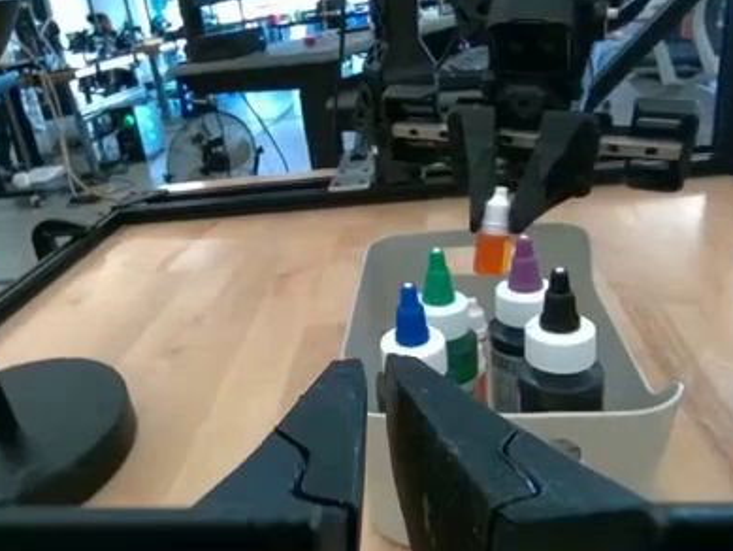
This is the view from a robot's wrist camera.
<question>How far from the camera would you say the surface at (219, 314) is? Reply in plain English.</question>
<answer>20.5 inches.</answer>
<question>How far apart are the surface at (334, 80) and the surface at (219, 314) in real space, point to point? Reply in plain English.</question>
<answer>Around 26.7 inches, point to point.</answer>
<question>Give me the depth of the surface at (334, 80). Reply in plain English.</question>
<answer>Looks like 42.5 inches.</answer>
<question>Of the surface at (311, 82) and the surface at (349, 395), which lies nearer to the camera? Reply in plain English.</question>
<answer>That would be the surface at (349, 395).</answer>
